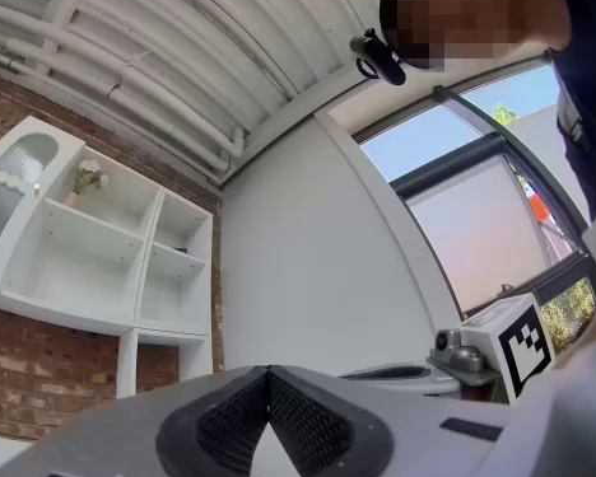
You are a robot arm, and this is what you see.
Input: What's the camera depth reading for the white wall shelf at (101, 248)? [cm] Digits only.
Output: 54.0
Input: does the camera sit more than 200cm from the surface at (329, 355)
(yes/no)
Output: no
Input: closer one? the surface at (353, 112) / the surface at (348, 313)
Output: surface at (348, 313)
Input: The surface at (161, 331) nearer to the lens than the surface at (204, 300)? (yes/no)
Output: yes
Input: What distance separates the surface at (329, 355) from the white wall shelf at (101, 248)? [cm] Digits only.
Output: 105.3
